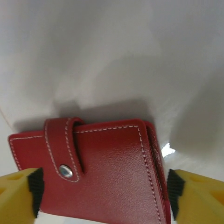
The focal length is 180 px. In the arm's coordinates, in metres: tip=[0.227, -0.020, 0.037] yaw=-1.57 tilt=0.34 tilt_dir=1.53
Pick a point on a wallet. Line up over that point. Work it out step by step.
Wallet: at (108, 161)
Spot straight below the gripper: (112, 162)
Gap right in the image ≈ -0.002 m
Gap up in the image ≈ 0.000 m
Image right, in the arm's axes = (cos(yaw), sin(yaw)) = (cos(-1.57), sin(-1.57)) = (0.001, -1.000)
Image up, in the arm's axes = (-sin(yaw), cos(yaw)) = (1.000, 0.001)
Move = gap right × image right + gap up × image up = -0.002 × (0.001, -1.000) + 0.000 × (1.000, 0.001) = (0.000, 0.002) m
Target = tip + move = (0.227, -0.020) + (0.000, 0.002) = (0.227, -0.018) m
Length of the move = √(0.000² + 0.002²) = 0.002 m
Lined up already (within 0.02 m)? 0.002 < 0.02, so yes
